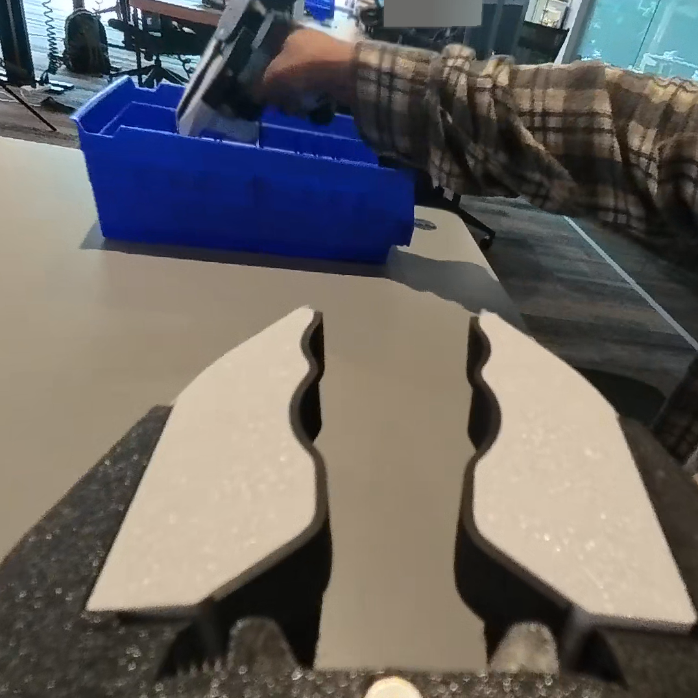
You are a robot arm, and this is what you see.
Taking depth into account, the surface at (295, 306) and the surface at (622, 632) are 16 inches apart.
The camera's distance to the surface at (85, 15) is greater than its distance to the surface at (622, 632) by 162 inches.
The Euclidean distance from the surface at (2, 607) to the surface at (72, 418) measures 11 inches.
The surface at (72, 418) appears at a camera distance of 12 inches.
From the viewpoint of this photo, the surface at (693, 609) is 2 inches away.
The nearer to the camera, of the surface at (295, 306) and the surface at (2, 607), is the surface at (2, 607).
